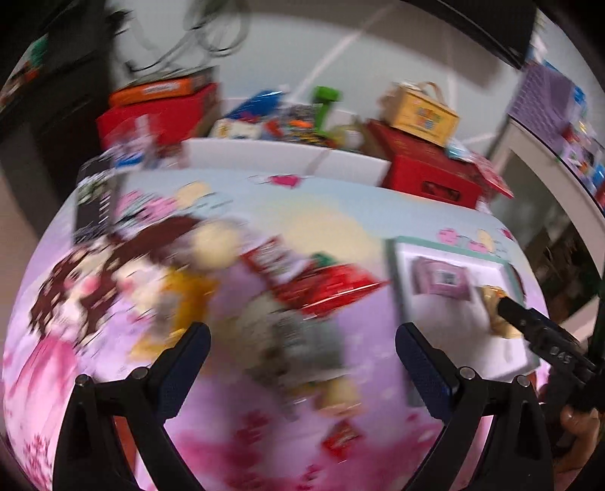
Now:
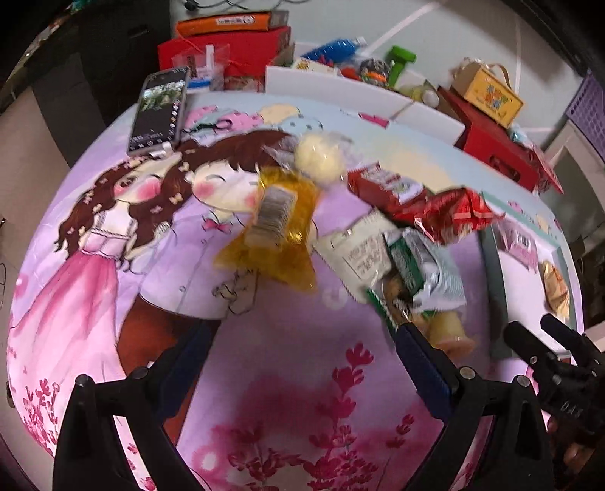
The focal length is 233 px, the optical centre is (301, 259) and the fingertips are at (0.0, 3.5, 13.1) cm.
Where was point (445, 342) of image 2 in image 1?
[331, 408]
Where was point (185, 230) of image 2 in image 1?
[118, 321]
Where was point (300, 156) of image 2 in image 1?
[197, 249]
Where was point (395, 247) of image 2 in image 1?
[277, 327]
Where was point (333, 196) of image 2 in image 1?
[232, 278]
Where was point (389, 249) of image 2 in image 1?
[274, 328]
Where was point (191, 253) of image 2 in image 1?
[124, 342]
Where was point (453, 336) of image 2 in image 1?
[339, 403]
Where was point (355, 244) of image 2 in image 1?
[247, 325]
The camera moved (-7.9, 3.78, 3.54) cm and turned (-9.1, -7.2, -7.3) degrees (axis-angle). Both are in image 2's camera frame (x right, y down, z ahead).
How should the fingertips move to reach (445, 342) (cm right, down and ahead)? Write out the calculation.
In image 1: (331, 408)
Lens distortion: too large to triangulate
Depth by eye ≈ 14.7 cm
Right of the camera ≈ 11.2 cm
Down from the camera ≈ 6.4 cm
Offset = (right, down, depth) - fingertips = (11.2, 6.4, 14.7) - (0.0, 3.5, 13.1) = (11.2, 2.9, 1.6) cm
Is that point where the fingertips would close? no
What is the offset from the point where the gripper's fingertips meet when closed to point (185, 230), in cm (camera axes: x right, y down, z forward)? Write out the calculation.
In image 1: (118, 321)
Lens distortion: too large to triangulate
Depth by eye ≈ 18.7 cm
Right of the camera ≈ -10.3 cm
Down from the camera ≈ -2.6 cm
Offset = (right, down, depth) - fingertips = (-10.3, -2.6, 18.7) - (0.0, 3.5, 13.1) = (-10.3, -6.1, 5.6) cm
Is that point where the fingertips would close? no
